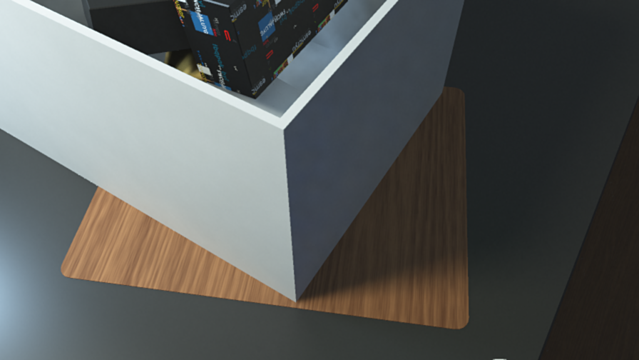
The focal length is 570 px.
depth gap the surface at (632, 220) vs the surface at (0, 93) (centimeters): 97
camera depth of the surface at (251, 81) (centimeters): 47
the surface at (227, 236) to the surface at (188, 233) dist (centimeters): 7
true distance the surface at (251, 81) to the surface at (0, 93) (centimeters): 25
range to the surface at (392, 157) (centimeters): 56
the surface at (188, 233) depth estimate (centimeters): 51
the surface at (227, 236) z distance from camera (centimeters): 46
